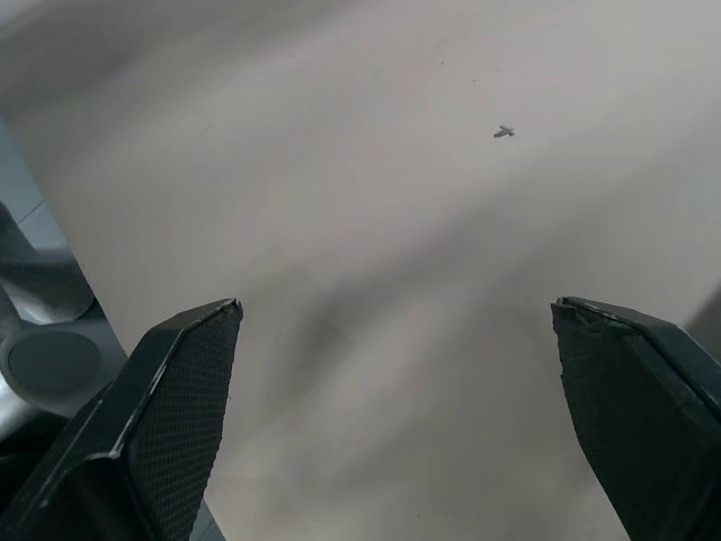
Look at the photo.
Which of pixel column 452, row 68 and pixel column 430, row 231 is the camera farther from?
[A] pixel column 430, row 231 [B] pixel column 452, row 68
[B]
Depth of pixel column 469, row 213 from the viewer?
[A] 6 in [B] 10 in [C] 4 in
[A]
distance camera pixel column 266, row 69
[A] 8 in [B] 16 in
[A]
